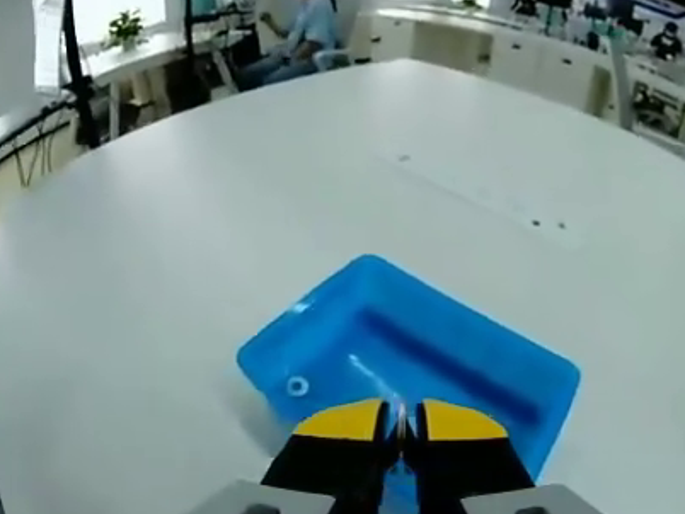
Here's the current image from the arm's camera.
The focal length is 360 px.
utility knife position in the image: not in this picture
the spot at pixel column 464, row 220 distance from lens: 366 mm
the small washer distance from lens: 234 mm
